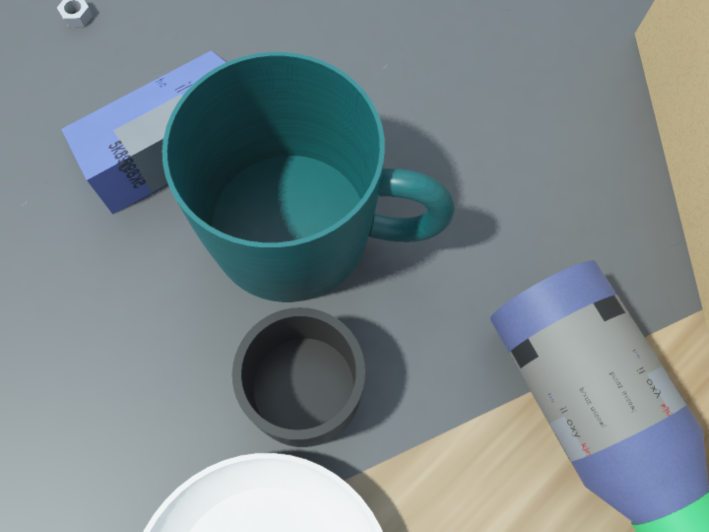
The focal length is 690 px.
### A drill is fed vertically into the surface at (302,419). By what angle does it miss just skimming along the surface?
90°.

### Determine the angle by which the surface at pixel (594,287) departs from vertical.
66°.

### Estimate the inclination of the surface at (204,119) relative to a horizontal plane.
88°.

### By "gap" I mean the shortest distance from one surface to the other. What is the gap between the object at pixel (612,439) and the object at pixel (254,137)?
0.036 m.

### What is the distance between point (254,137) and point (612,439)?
0.180 m.

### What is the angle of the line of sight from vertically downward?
20°.

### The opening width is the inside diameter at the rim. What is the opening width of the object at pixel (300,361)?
0.040 m.

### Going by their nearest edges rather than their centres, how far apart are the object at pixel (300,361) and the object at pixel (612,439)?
0.053 m.

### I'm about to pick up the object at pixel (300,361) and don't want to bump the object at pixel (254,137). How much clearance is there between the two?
0.010 m.

